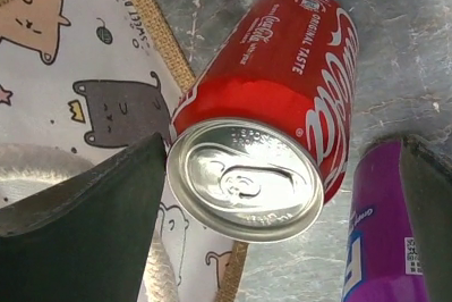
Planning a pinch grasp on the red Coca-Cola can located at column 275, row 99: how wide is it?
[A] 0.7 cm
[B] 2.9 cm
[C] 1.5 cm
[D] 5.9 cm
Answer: D
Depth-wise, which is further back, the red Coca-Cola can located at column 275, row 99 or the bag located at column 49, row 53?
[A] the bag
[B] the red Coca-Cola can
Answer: A
